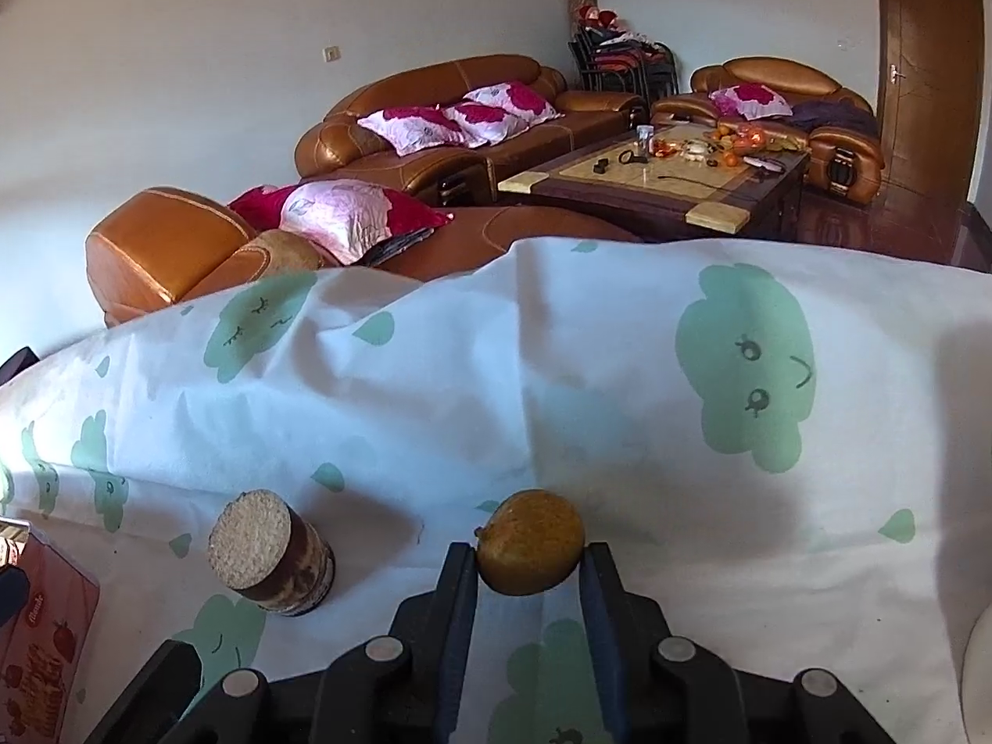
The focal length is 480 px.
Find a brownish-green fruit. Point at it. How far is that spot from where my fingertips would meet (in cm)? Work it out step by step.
Where the fingertips would meet: at (528, 566), depth ≈ 12.9 cm
Brownish-green fruit: at (529, 546), depth ≈ 11.0 cm
Ahead = object depth − fingertip depth = 11.0 − 12.9 = -1.9 cm
Right of the fingertips ≈ 0.0 cm
Down from the fingertips ≈ -1.0 cm
Straight-line distance = √(ahead² + right² + down²) = √((-1.9)² + 0.0² + (-1.0)²) = 2.1 cm
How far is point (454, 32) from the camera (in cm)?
232.0
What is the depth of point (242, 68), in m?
1.54
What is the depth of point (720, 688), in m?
0.06
